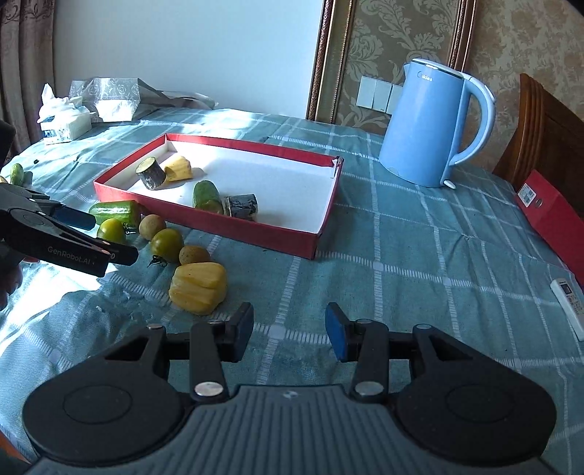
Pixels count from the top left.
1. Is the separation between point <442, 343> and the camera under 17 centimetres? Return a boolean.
True
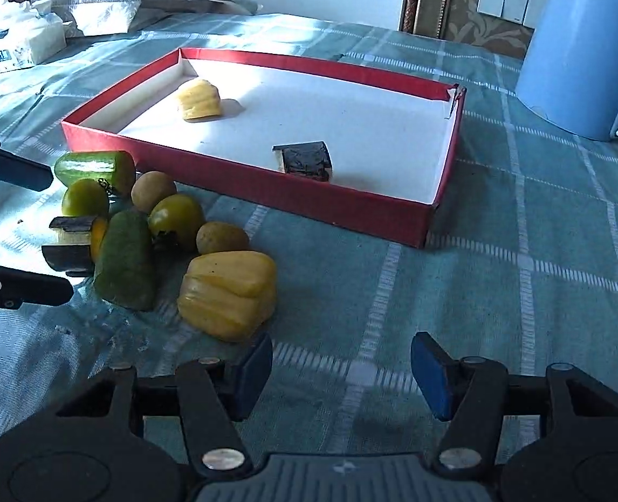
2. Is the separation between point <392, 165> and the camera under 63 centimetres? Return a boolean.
True
